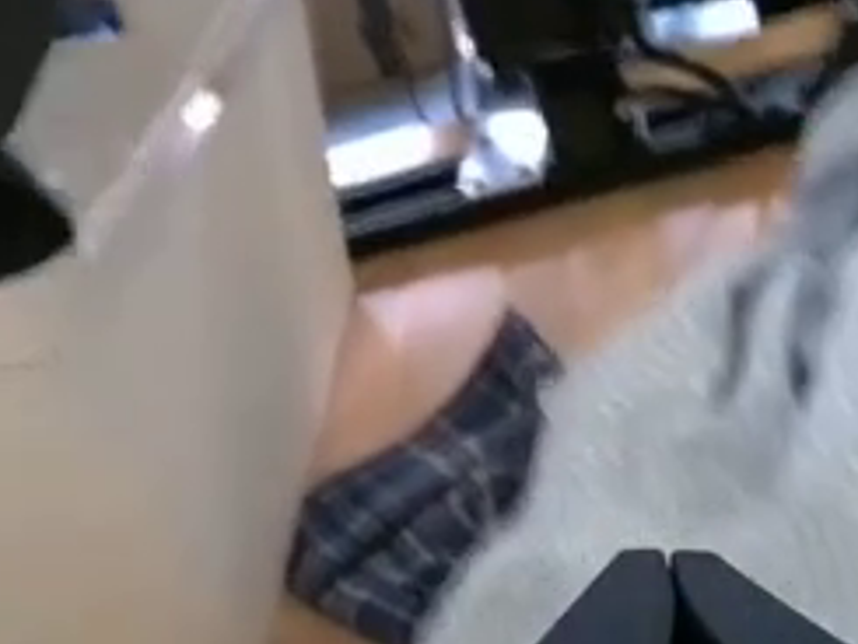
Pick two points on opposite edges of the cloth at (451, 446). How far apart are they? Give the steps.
Real span ≈ 15.8 cm
Opposite edges: (330, 613), (534, 332)
Apparent span = √((534 − 330)² + (613 − 332)²) = 347 px
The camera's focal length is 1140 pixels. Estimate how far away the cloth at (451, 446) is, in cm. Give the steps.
Distance = focal length × real span ÷ apparent span = 1140 × 15.8 ÷ 347 = 51.9 cm
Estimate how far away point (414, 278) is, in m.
0.673
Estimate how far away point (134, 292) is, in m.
0.351
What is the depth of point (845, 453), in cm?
20.8
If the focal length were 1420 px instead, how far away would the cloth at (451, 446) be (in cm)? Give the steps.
Distance = focal length × real span ÷ apparent span = 1420 × 15.8 ÷ 347 = 64.7 cm
